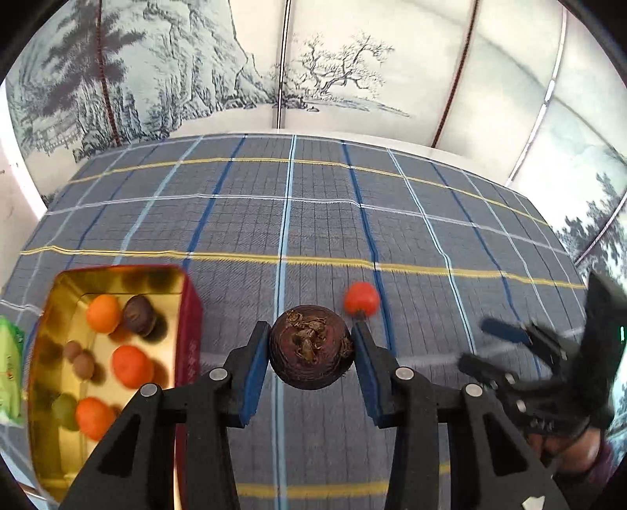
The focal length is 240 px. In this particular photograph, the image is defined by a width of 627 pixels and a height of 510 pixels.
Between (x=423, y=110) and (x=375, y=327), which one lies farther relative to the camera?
(x=423, y=110)

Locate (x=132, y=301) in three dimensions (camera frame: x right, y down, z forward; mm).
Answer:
(-164, 32, 175)

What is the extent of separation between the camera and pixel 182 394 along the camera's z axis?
0.07m

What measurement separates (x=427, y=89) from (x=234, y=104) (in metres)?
0.55

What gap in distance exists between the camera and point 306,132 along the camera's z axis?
48.1 cm

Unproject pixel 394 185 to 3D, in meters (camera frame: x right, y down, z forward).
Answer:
(0.142, -0.138, 0.379)

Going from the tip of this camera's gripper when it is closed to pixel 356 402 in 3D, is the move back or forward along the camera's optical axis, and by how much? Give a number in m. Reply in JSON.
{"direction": "forward", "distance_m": 0.044}

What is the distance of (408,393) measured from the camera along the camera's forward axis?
6.3cm

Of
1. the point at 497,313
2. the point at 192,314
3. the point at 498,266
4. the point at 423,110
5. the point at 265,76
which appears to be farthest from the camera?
the point at 423,110

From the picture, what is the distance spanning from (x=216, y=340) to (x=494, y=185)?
0.71 metres

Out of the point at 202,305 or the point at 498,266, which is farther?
the point at 498,266

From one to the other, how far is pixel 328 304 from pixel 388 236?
130 millimetres

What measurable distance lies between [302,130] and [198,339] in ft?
2.04

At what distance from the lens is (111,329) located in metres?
0.16

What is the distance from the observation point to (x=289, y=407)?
16.8 centimetres

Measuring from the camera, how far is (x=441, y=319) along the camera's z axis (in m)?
0.23

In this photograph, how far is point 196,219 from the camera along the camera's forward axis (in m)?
0.28

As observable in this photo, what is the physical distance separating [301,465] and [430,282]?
233mm

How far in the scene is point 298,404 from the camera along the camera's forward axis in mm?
170

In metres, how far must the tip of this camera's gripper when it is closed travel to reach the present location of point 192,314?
0.11

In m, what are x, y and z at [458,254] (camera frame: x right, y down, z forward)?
(0.206, -0.017, 0.295)

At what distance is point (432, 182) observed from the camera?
0.41 metres

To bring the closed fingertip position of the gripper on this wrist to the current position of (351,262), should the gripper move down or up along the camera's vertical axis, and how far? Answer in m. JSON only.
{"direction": "up", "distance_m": 0.039}

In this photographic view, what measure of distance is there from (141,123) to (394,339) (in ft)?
2.52

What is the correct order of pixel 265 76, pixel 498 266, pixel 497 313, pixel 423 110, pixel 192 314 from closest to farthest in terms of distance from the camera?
pixel 192 314
pixel 497 313
pixel 498 266
pixel 265 76
pixel 423 110

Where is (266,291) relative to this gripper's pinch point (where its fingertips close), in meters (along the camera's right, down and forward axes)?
(-0.044, -0.010, 0.100)
